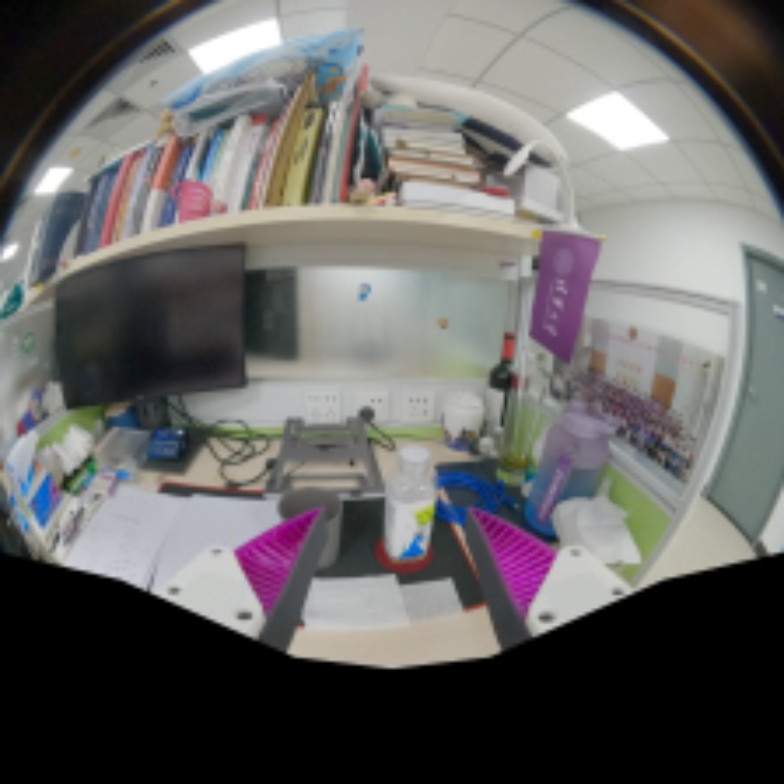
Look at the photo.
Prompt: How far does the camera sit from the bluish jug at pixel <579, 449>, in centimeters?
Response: The bluish jug at pixel <579, 449> sits about 37.9 cm away.

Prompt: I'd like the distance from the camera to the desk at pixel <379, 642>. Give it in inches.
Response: I'd estimate 10.5 in.

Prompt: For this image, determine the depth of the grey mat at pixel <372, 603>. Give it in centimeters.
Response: Looks like 32.1 cm.

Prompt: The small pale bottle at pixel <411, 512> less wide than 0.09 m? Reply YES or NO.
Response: YES

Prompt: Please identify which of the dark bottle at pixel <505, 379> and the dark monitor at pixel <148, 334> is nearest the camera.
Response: It's the dark monitor.

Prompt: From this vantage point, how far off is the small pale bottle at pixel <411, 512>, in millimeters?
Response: It's 358 mm away.

